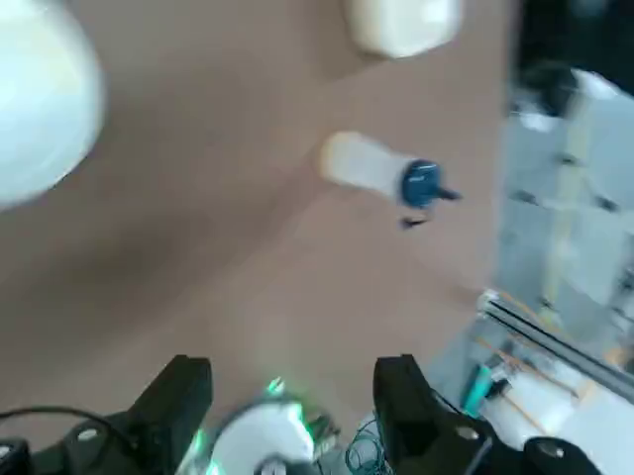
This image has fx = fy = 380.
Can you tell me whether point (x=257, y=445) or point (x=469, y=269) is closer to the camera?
point (x=257, y=445)

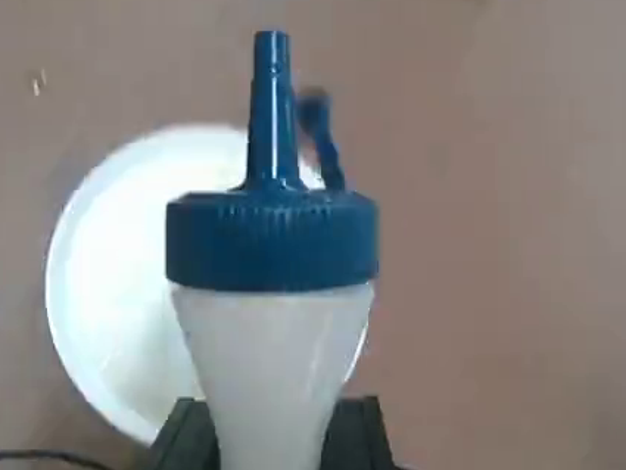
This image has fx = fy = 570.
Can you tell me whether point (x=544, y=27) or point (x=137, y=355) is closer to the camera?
point (x=137, y=355)

